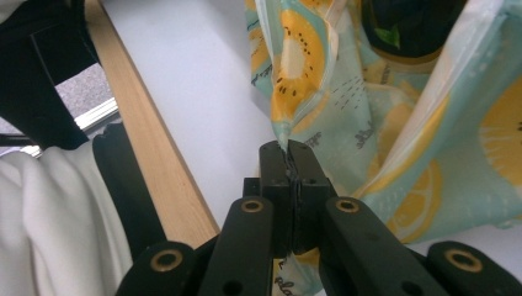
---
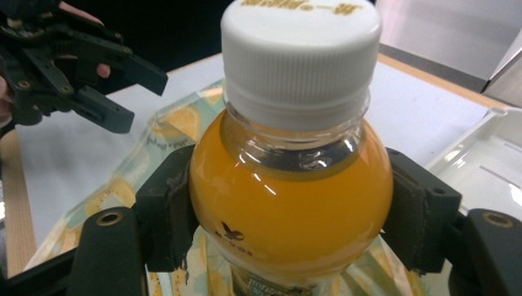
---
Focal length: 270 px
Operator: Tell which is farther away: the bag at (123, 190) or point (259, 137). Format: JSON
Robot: {"value": "bag at (123, 190)"}
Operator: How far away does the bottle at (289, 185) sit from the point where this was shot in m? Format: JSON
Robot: {"value_m": 0.064}
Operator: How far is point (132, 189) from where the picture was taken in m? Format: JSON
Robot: {"value_m": 0.238}
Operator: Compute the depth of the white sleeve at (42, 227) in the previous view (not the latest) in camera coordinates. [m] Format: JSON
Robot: {"value_m": 0.225}
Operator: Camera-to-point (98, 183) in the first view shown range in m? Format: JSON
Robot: {"value_m": 0.286}
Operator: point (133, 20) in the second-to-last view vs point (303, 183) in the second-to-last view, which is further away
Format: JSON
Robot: {"value": "point (133, 20) in the second-to-last view"}
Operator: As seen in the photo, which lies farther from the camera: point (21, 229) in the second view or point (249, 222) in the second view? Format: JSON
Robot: {"value": "point (21, 229) in the second view"}
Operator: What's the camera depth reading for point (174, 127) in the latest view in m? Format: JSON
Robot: {"value_m": 0.230}
